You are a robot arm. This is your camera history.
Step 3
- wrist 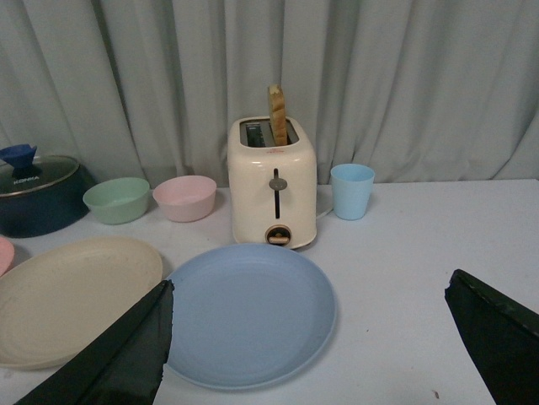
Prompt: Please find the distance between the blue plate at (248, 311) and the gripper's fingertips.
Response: 346 mm

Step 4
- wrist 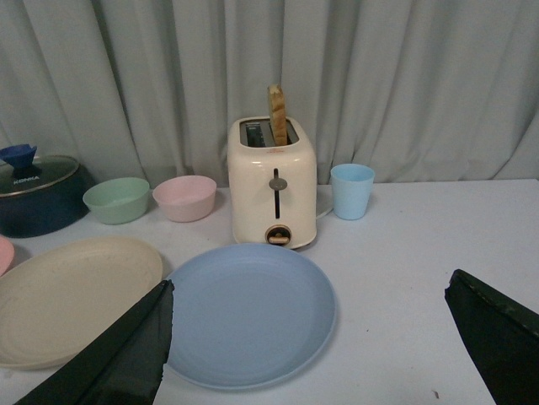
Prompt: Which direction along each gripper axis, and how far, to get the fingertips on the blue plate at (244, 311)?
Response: left: 41 mm, down: 259 mm, forward: 227 mm

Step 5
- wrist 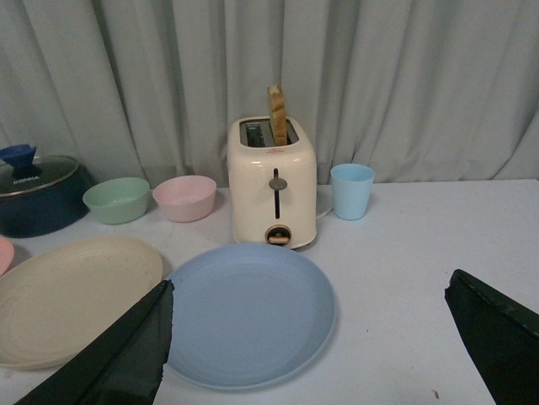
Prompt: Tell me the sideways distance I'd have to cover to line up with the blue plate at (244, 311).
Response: left: 41 mm

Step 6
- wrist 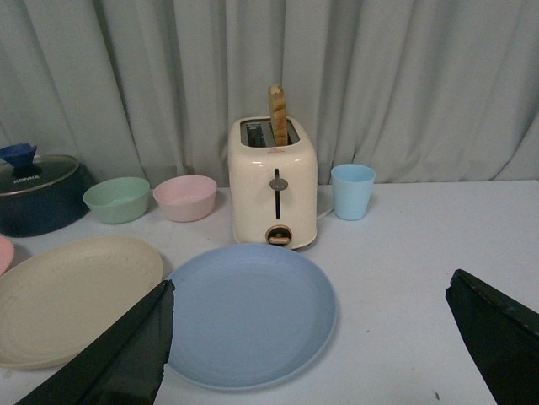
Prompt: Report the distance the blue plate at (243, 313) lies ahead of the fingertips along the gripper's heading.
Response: 223 mm

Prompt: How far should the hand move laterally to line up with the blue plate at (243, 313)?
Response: left: 42 mm

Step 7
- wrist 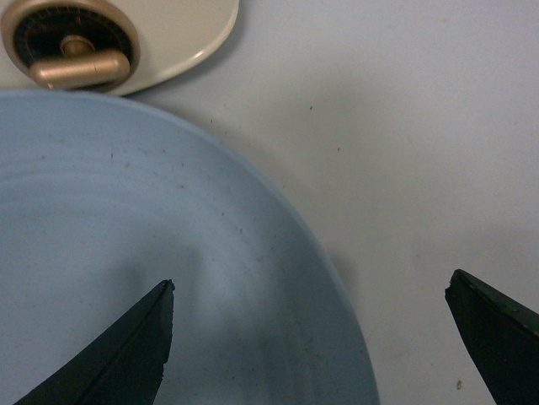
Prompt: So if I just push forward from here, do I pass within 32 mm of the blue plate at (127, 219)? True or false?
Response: false

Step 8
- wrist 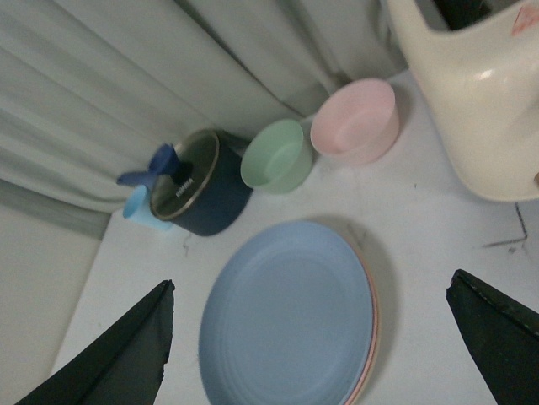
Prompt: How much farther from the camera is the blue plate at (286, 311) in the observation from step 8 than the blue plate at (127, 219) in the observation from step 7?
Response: 269 mm

